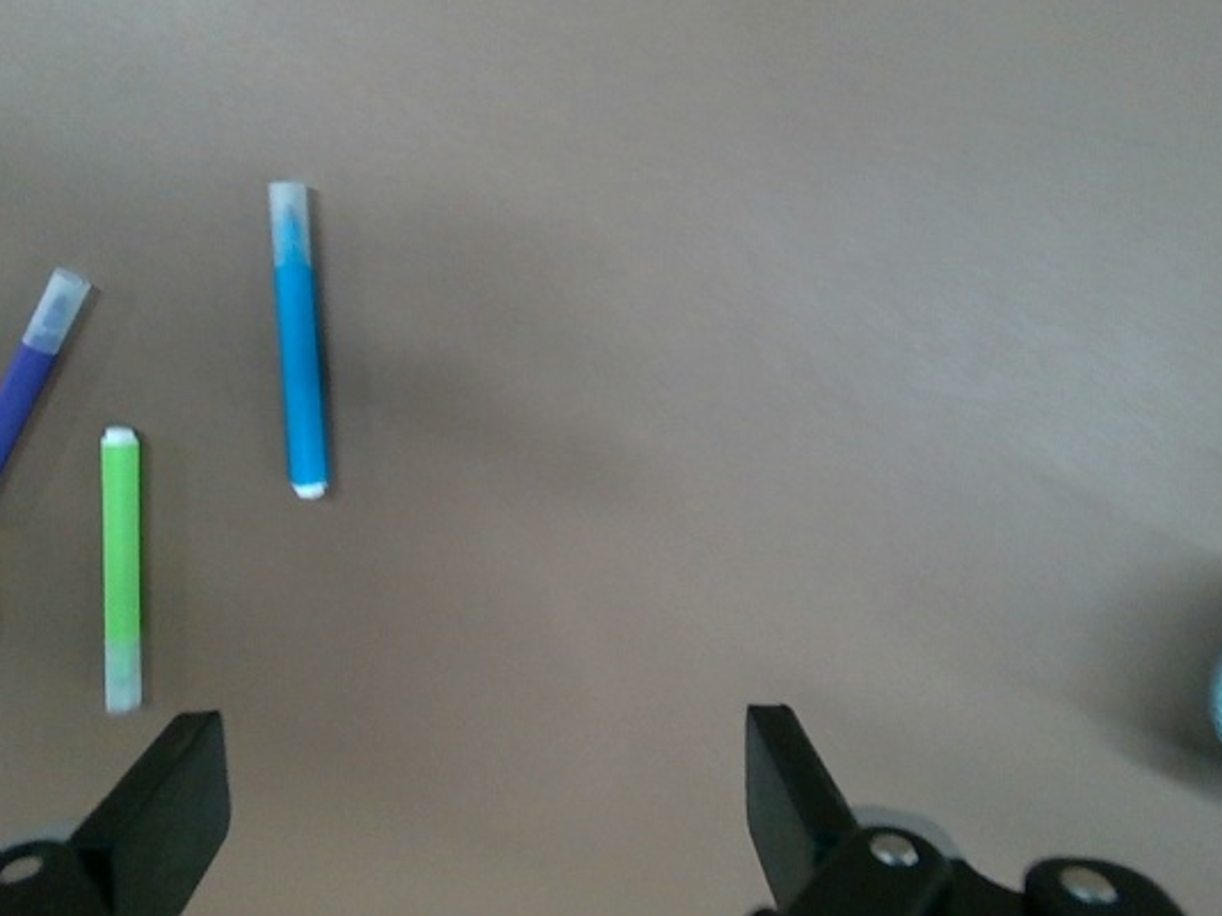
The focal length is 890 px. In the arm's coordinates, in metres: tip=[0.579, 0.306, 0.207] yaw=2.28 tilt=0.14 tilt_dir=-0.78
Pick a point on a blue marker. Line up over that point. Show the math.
Blue marker: at (23, 382)
Spot straight below the gripper: (586, 481)
Offset right in the picture ≈ -0.246 m
Offset up in the picture ≈ 0.044 m
Picture right, in the arm's axes = (cos(yaw), sin(yaw)) = (cos(2.28), sin(2.28)) = (-0.651, 0.759)
Picture up, in the arm's axes = (-sin(yaw), cos(yaw)) = (-0.759, -0.651)
Move = offset right · picture right + offset up · picture up = -0.246 · (-0.651, 0.759) + 0.044 · (-0.759, -0.651) = (0.127, -0.215) m
New position = tip + move = (0.579, 0.306) + (0.127, -0.215) = (0.706, 0.091) m
Length of the move = √(0.127² + (-0.215)²) = 0.250 m
Lined up before moving (within 0.02 m)? 0.250 ≥ 0.02, so no
